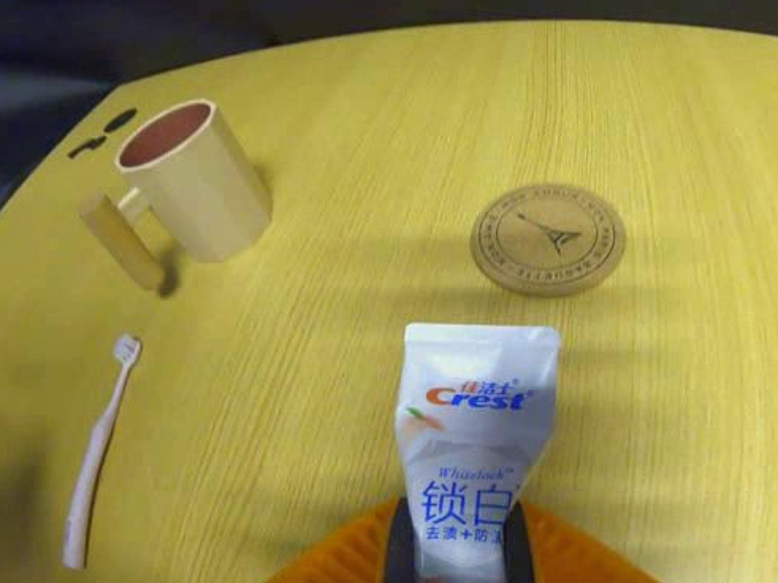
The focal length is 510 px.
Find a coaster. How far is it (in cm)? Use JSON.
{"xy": [547, 230], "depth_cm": 30.2}
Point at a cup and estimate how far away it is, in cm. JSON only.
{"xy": [179, 159], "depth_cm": 26.4}
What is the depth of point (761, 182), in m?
0.300
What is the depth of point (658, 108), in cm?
36.7
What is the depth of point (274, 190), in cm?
37.9
